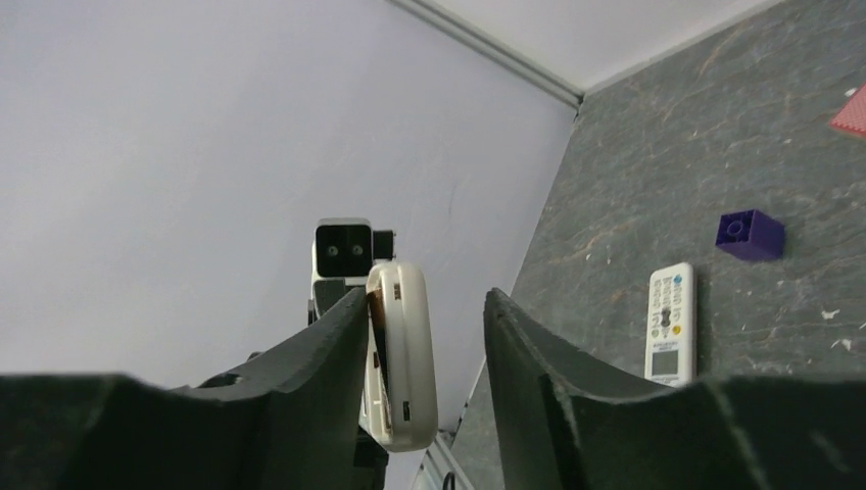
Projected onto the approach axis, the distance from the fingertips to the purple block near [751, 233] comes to 15.9 cm.
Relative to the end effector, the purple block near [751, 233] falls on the right.
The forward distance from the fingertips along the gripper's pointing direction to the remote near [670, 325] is 13.0 cm.
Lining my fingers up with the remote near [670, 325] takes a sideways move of 23.6 cm right.
